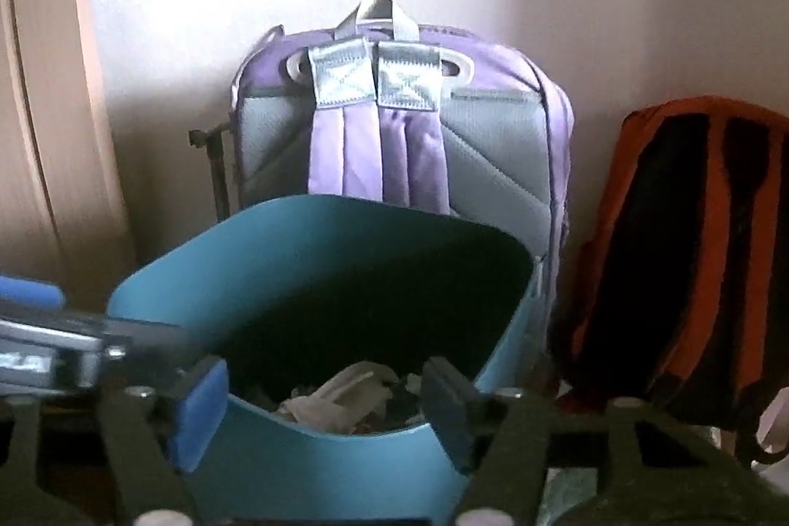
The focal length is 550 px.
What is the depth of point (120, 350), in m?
0.146
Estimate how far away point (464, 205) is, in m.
0.435
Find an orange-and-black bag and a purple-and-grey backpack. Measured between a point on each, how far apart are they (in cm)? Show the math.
Orange-and-black bag: pixel (701, 263), depth ≈ 44.7 cm
Purple-and-grey backpack: pixel (389, 108), depth ≈ 42.4 cm
Difference across the image ≈ 34.5 cm
Depth difference = 44.7 - 42.4 = 2.3 cm
Straight-line distance = √(difference across the image² + depth difference²) = √(34.5² + 2.3²) = 34.6 cm
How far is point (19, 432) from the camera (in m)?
0.073
